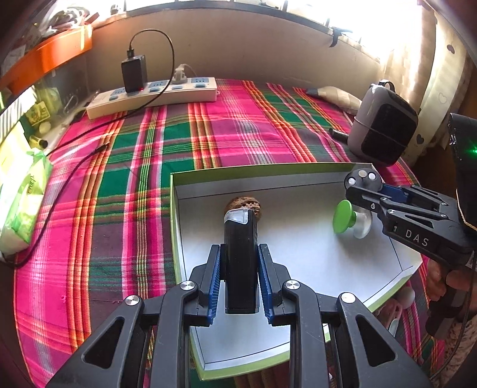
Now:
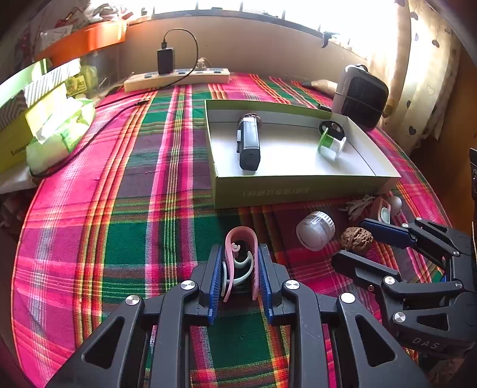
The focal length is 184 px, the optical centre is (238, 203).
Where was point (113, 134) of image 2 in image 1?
[67, 213]
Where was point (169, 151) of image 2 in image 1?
[132, 264]
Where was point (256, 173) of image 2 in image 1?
hidden
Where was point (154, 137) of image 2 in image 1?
[113, 229]
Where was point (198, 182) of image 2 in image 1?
hidden
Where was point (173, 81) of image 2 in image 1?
[144, 103]
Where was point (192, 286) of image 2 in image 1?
on the gripper
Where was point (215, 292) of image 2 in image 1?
on the gripper
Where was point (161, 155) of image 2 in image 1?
[124, 270]
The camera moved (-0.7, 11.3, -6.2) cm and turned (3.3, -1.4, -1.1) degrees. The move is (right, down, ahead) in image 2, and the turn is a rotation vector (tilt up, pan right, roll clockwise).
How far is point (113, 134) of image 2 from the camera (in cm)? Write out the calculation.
Match in image 1: (67, 213)
Lens distortion: too large to triangulate
Depth by eye ≈ 20.1 cm
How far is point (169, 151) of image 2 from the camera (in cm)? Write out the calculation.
Match in image 1: (132, 264)
Lens distortion: too large to triangulate
Depth by eye ≈ 18.7 cm
